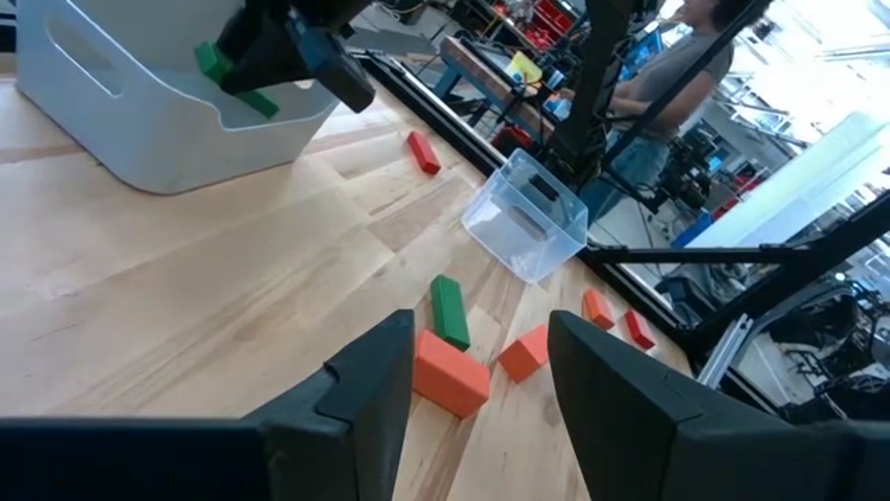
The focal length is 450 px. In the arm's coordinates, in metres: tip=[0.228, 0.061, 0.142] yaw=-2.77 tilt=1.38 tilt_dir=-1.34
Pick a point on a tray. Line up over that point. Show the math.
Tray: at (139, 125)
Where the gripper would land: below the picture
Error right in the picture ≈ -0.150 m
Error up in the picture ≈ 0.173 m
Picture right, in the arm's axes = (cos(yaw), sin(yaw)) = (cos(-2.77), sin(-2.77)) = (-0.932, -0.363)
Picture up, in the arm's axes = (-sin(yaw), cos(yaw)) = (0.363, -0.932)
Move = error right × picture right + error up × picture up = -0.150 × (-0.932, -0.363) + 0.173 × (0.363, -0.932) = (0.203, -0.107) m
New position = tip + move = (0.228, 0.061) + (0.203, -0.107) = (0.431, -0.046) m
Distance to move = √(0.203² + (-0.107)²) = 0.229 m
Lined up before the move (within 0.02 m)? 0.229 ≥ 0.02, so no
